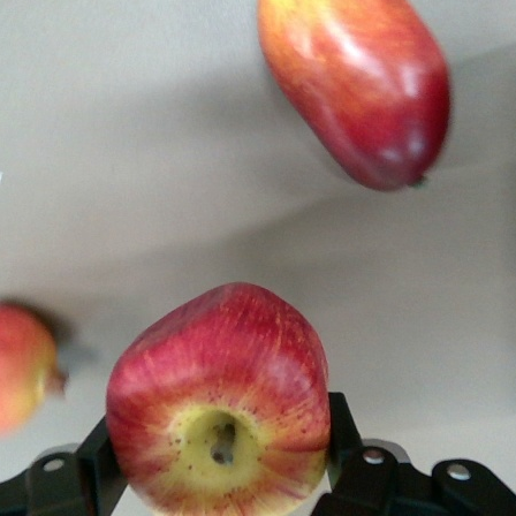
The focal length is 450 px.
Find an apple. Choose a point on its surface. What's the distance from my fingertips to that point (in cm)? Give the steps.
Where the fingertips would meet: at (232, 413), depth: about 16.4 cm
Apple: at (219, 423), depth: about 12.8 cm
Forward = object depth - fingertip depth = 12.8 - 16.4 = -3.6 cm
Right of the fingertips: about -0.1 cm
Down from the fingertips: about -1.1 cm
Total distance = sqrt(forward^2 + right^2 + down^2) = sqrt((-3.6)^2 + (-0.1)^2 + (-1.1)^2) = 3.8 cm
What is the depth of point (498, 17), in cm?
21.2
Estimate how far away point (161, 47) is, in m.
0.224
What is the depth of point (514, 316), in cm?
28.6
